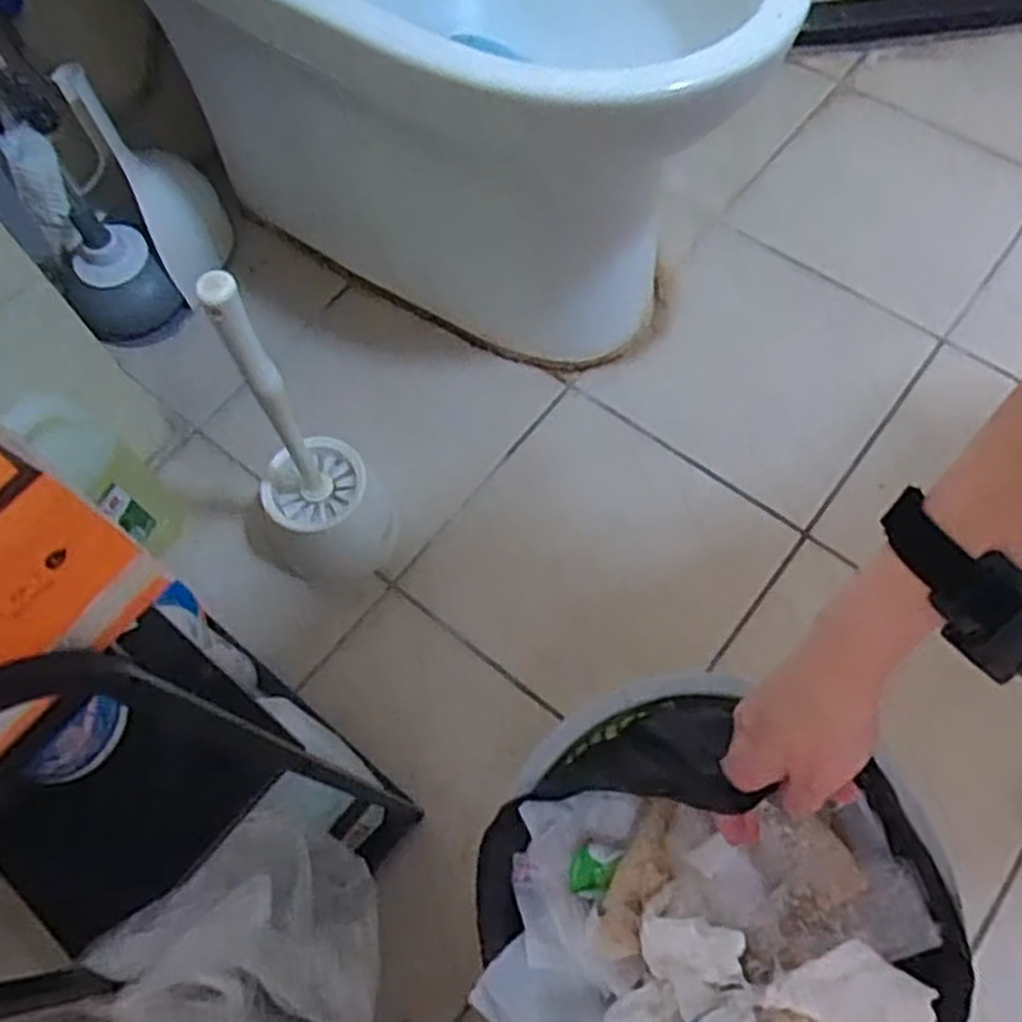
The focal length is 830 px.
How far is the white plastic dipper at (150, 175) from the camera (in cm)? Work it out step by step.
Endpoints: (56, 68), (196, 305)
Physical size: about 31.6 cm
Size in the image = sqrt((196 - 56)^2 + (305 - 68)^2) = 275 px
Depth = focal length * physical size / size in the image = 830 * 31.6 / 275 = 95.4 cm
